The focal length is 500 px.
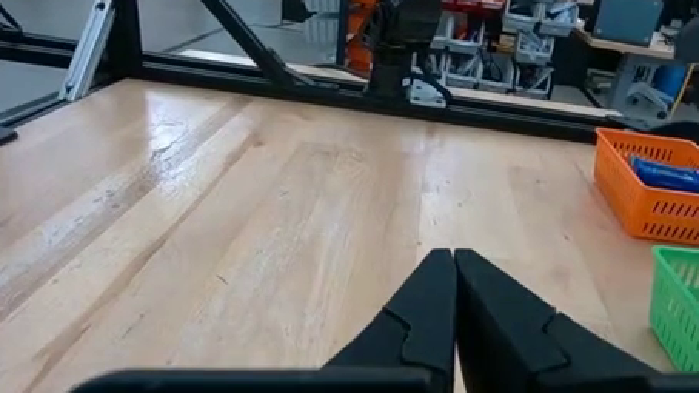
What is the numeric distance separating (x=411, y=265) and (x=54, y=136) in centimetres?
40.1

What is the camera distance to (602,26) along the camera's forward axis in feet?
6.141

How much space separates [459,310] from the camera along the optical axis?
3.23 inches

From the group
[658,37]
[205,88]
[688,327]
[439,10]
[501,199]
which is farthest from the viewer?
[658,37]

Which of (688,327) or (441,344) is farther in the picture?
(688,327)

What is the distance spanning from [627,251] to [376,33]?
40.0 cm

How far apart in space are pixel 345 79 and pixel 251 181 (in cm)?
29.2

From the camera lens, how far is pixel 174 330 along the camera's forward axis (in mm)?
313

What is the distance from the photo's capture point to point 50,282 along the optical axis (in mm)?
345

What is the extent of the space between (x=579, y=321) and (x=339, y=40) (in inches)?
98.73

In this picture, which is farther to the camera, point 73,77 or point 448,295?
point 73,77

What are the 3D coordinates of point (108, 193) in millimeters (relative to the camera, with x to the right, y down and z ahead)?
(-204, -3, 451)

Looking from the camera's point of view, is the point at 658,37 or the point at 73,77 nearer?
the point at 73,77

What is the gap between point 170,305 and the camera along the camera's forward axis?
0.331 metres

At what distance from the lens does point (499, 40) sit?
7.043 ft

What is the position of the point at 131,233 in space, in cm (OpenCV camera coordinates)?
(-16.4, 2.8, 40.0)

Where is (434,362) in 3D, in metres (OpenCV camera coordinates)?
(0.010, 0.020, 0.060)

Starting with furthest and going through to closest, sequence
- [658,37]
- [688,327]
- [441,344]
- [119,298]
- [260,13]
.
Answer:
[260,13], [658,37], [119,298], [688,327], [441,344]

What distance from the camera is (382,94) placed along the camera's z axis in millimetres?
676

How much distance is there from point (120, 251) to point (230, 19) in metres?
0.387

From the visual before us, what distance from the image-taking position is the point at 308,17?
8.913 feet

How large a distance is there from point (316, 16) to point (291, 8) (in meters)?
1.197

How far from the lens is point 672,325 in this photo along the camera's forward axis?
0.300 m
